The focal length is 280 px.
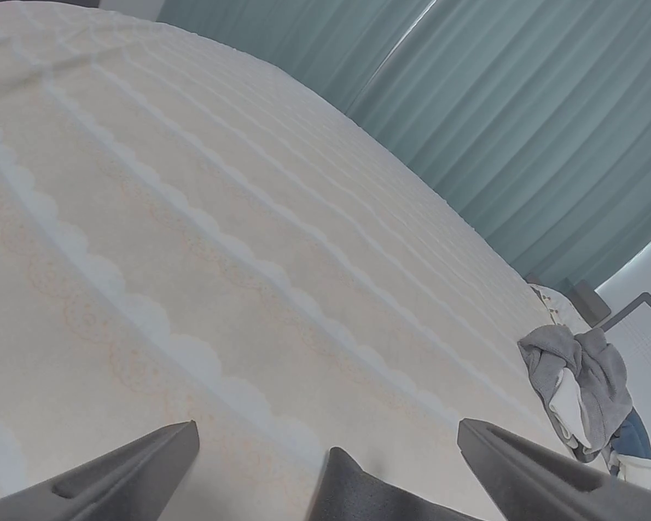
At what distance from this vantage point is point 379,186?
1.733 feet

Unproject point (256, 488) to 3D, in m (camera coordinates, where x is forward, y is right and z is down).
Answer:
(0.085, -0.026, 0.085)

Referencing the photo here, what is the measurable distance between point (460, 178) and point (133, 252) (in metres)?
1.515

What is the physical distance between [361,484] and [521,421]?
250mm

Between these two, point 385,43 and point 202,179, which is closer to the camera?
point 202,179

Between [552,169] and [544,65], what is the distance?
1.698 ft

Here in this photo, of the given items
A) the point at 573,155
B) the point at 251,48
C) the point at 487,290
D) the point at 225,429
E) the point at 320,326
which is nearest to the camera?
the point at 225,429

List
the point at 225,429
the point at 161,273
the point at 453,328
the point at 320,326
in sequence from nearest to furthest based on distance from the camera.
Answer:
the point at 225,429
the point at 161,273
the point at 320,326
the point at 453,328

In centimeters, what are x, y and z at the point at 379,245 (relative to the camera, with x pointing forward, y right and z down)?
(31.4, 6.0, -1.7)

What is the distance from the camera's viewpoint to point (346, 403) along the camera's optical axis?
0.454ft

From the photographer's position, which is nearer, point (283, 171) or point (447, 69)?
point (283, 171)

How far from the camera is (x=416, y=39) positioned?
46.12 inches

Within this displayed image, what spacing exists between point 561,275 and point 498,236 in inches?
18.42

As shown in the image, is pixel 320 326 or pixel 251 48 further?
pixel 251 48

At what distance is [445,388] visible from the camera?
7.87 inches

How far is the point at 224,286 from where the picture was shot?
5.80 inches

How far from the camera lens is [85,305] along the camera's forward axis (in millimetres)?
94

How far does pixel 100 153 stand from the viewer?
0.158 m

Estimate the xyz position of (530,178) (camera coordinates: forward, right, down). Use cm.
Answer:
(122.8, 103.4, -43.8)

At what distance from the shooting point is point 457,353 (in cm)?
25.3

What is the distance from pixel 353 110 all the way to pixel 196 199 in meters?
1.448

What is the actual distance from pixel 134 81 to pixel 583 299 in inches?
74.82

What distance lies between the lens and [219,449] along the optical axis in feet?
0.293
